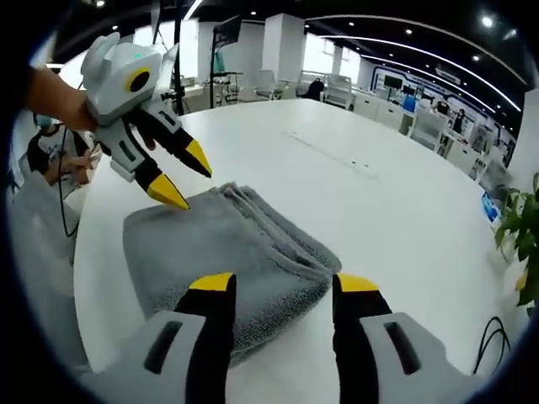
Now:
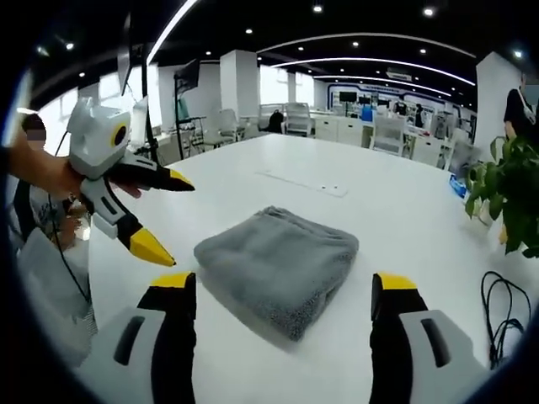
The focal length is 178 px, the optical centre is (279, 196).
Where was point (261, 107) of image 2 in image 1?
[302, 73]
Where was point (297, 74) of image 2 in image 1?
[345, 49]
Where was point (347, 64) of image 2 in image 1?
[397, 50]
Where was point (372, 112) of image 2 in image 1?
[415, 103]
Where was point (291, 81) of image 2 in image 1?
[338, 54]
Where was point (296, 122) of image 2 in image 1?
[335, 94]
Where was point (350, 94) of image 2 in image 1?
[396, 80]
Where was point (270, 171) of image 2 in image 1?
[297, 134]
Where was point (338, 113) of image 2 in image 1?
[381, 96]
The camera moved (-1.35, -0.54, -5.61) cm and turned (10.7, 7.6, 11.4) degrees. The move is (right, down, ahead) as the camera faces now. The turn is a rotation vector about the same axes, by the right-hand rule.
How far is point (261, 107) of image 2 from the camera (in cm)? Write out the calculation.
In image 1: (302, 73)
Lens distortion: too large to triangulate
Depth by eye ≈ 289.8 cm
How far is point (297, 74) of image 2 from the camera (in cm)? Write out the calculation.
In image 1: (345, 49)
Lens distortion: too large to triangulate
Depth by eye ≈ 564.3 cm
